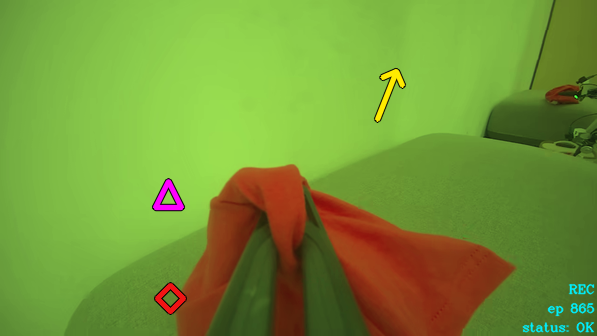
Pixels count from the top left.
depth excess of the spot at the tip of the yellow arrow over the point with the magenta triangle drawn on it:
7.8 in.
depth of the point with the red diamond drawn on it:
8.6 in.
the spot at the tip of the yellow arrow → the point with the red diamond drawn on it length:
24.3 in.
